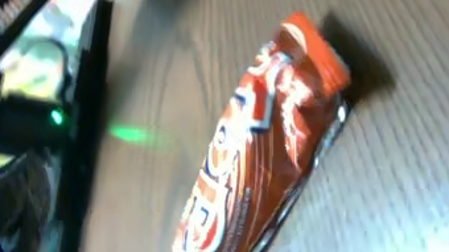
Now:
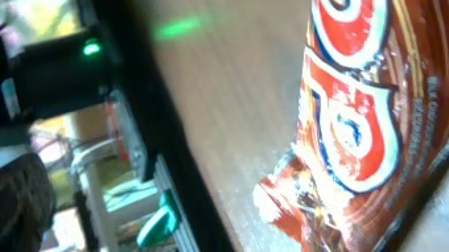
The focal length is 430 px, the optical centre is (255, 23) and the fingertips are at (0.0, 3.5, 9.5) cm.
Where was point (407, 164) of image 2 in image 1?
[226, 244]
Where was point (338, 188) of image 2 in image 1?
out of view
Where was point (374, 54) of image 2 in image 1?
[226, 169]
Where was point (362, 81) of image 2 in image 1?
[218, 183]
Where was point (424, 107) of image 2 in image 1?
[241, 205]
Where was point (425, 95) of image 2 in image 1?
[243, 198]
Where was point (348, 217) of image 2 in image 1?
out of view
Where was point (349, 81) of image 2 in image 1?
[212, 184]
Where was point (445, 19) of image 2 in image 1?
[259, 157]
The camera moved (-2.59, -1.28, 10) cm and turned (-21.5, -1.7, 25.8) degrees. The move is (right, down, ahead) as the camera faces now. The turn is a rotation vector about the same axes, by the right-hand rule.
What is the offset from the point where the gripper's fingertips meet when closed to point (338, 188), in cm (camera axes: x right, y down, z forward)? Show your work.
Same point in image 1: out of view, so can't triangulate
Estimated depth ~ 11.3 cm
Right of the camera = (x - centre x) * depth / focal length = (338 - 255) * 11.3 / 430 = 2.2 cm
Down from the camera = (y - centre y) * depth / focal length = (188 - 23) * 11.3 / 430 = 4.3 cm
From the fingertips = (right, down, depth) - fingertips = (2.2, 4.3, 11.3) - (0.0, 3.5, 9.5) = (2.2, 0.8, 1.8) cm
If I closed now, would that point be between the fingertips? maybe
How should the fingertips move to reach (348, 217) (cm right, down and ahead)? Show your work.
Same point in image 1: out of view, so can't triangulate
Estimated depth ~ 11.3 cm
Right of the camera = (x - centre x) * depth / focal length = (348 - 255) * 11.3 / 430 = 2.4 cm
Down from the camera = (y - centre y) * depth / focal length = (217 - 23) * 11.3 / 430 = 5.1 cm
From the fingertips = (right, down, depth) - fingertips = (2.4, 5.1, 11.3) - (0.0, 3.5, 9.5) = (2.4, 1.6, 1.8) cm
If I closed now, would that point be between the fingertips? no
